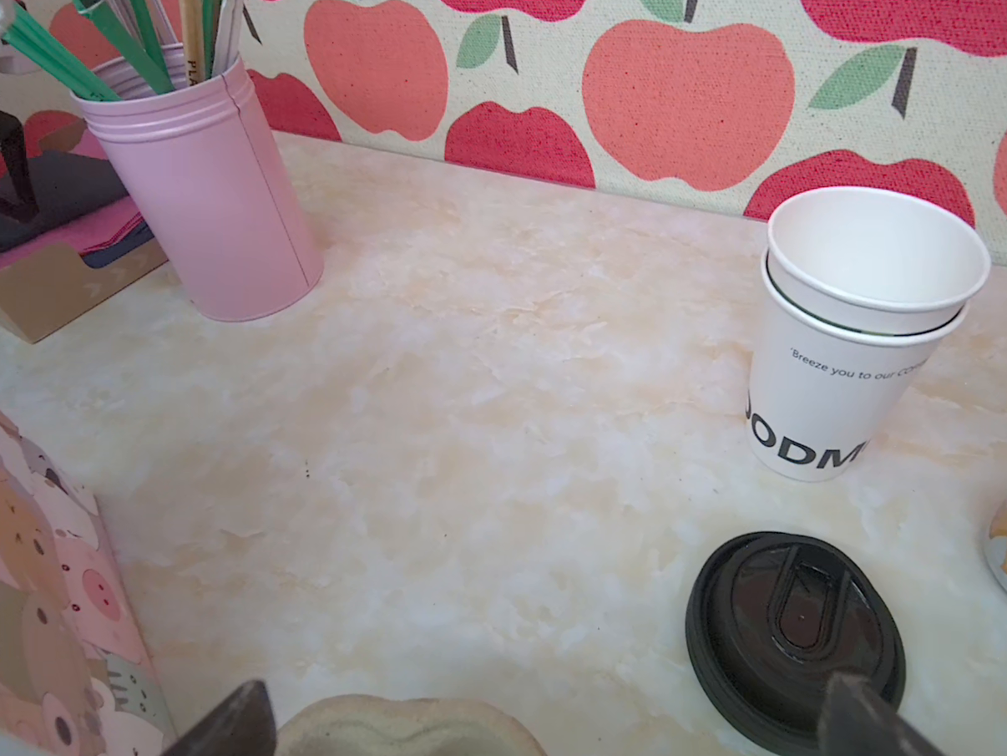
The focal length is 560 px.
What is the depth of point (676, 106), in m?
0.503
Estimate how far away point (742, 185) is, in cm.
52.0
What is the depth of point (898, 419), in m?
0.340
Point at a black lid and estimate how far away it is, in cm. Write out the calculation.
Position in the image: (790, 618)
Endpoints: (706, 694), (870, 585)
Size in the image = √((870 − 706)² + (694 − 585)²) = 197 px
True size ≈ 8.4 cm
Distance = focal length × true size / size in the image = 560 × 8.4 / 197 = 23.9 cm
